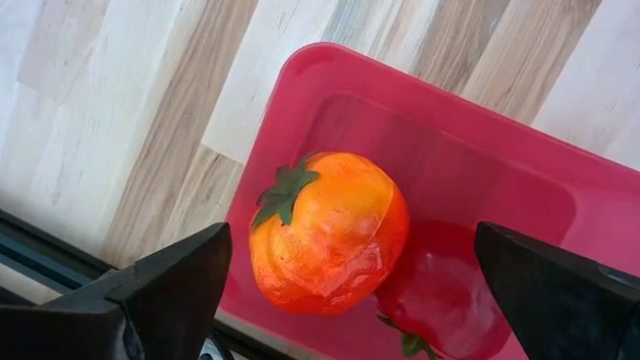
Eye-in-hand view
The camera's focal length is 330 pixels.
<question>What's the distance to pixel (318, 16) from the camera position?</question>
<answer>0.20 m</answer>
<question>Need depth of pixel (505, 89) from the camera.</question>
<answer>0.19 m</answer>
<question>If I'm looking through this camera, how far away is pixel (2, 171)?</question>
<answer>0.23 m</answer>
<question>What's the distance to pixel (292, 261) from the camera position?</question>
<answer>0.13 m</answer>
